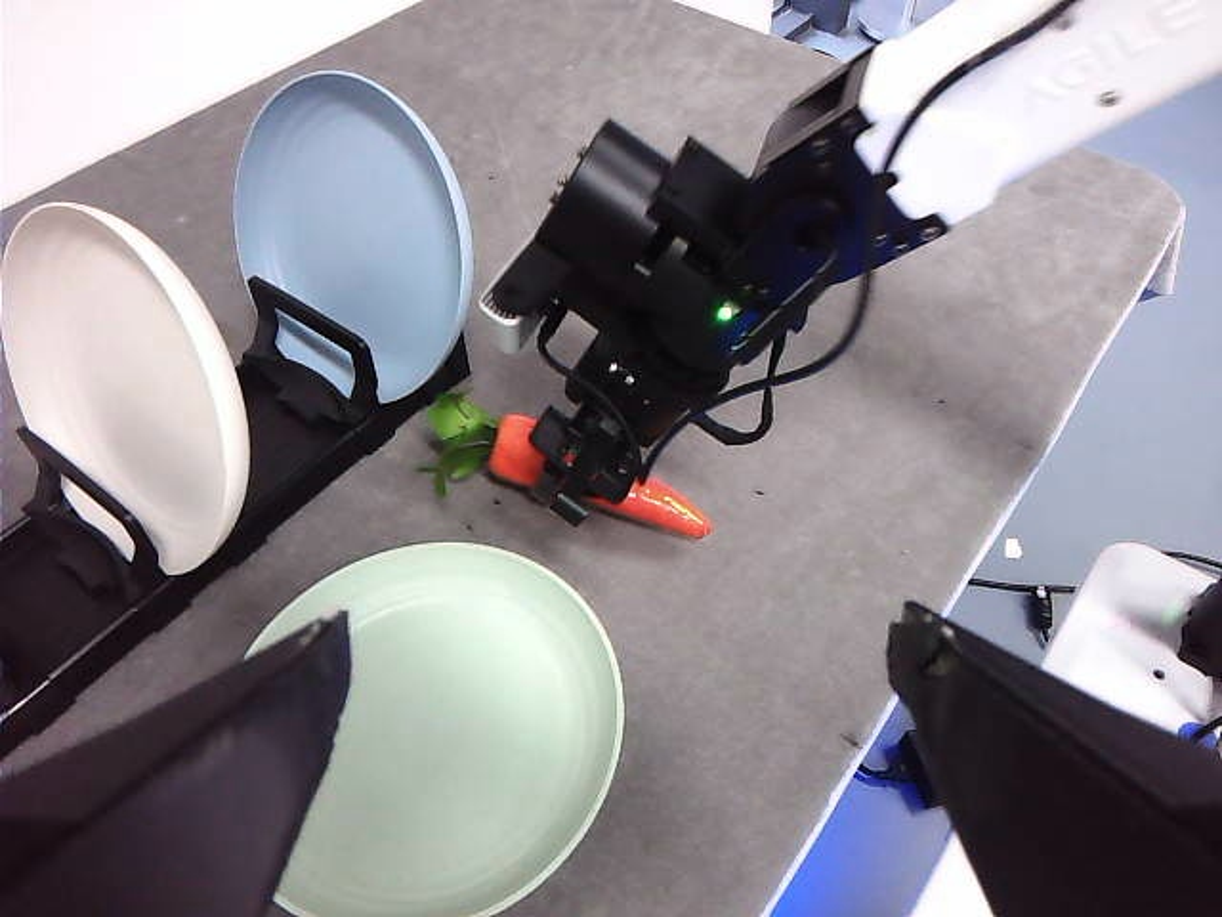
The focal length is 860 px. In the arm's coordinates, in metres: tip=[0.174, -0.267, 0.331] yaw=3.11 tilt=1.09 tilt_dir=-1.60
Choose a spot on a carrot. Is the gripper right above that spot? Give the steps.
Carrot: pixel (659, 507)
Where the gripper would land: below the picture
Gap right in the picture ≈ 0.021 m
Gap up in the picture ≈ 0.253 m
Picture right, in the arm's axes = (cos(yaw), sin(yaw)) = (cos(3.11), sin(3.11)) = (-1.000, 0.032)
Picture up, in the arm's axes = (-sin(yaw), cos(yaw)) = (-0.032, -1.000)
Move = gap right * picture right + gap up * picture up = 0.021 * (-1.000, 0.032) + 0.253 * (-0.032, -1.000) = (-0.029, -0.252) m
New position = tip + move = (0.174, -0.267) + (-0.029, -0.252) = (0.145, -0.519) m
Length of the move = sqrt((-0.029)^2 + (-0.252)^2) = 0.254 m
Lined up (within 0.02 m)? 0.254 >= 0.02, so no
